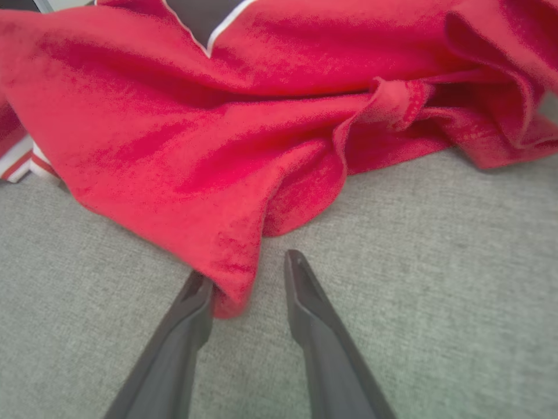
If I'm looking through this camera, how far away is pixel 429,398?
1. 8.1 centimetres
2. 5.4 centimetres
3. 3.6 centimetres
1
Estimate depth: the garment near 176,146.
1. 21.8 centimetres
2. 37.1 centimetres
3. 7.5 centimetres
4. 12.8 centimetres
4
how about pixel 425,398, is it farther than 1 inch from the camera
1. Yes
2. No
1
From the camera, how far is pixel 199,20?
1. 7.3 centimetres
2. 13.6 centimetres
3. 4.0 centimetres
2
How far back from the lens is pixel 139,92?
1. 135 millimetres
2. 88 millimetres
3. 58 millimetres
1
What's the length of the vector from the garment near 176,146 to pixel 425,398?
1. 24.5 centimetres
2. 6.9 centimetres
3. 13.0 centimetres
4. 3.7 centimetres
3
